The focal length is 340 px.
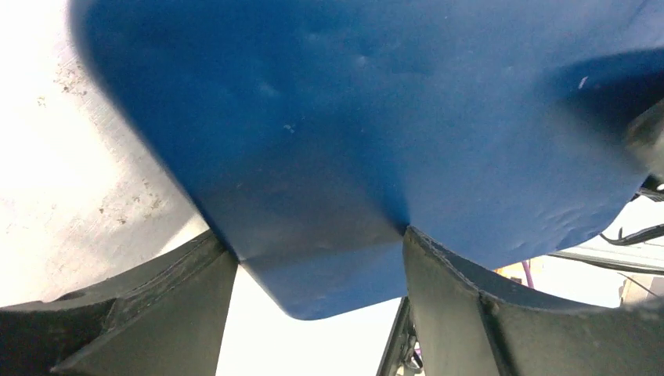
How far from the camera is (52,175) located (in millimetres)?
115

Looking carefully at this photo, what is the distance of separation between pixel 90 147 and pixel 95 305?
86 millimetres

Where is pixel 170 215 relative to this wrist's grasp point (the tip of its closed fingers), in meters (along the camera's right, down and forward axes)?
(-0.067, -0.006, 0.003)

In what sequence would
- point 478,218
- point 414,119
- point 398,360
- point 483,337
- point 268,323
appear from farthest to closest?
point 398,360 > point 268,323 > point 478,218 > point 414,119 > point 483,337

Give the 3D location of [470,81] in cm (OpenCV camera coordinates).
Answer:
(4.1, -3.2, 9.8)

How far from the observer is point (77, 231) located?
0.123m

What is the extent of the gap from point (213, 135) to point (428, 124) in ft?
0.208

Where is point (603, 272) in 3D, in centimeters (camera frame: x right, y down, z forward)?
(54.7, 16.1, 67.0)

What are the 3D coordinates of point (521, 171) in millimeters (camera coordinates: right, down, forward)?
(75, -8, 132)

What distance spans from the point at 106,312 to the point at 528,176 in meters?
0.144

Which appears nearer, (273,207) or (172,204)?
(273,207)

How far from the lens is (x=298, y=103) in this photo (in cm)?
8.8

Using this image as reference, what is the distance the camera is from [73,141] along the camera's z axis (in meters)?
0.119

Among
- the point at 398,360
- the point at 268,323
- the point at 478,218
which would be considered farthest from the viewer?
the point at 398,360

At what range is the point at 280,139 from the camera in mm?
94

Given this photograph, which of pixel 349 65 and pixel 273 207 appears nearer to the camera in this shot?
pixel 349 65

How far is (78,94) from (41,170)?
0.029 meters

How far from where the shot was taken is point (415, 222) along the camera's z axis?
0.138 metres

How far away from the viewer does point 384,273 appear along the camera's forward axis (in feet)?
0.531

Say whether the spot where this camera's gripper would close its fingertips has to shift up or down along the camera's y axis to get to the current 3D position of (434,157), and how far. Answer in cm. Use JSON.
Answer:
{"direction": "up", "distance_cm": 2.9}

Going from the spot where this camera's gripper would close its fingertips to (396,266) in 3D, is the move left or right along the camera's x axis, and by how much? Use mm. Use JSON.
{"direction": "right", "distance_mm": 36}

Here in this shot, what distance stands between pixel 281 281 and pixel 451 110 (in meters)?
0.096

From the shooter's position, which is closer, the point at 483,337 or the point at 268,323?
the point at 483,337

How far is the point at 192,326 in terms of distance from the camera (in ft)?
0.323

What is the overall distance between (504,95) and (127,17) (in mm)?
102

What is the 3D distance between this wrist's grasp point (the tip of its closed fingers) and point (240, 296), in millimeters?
76

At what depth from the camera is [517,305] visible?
0.061m
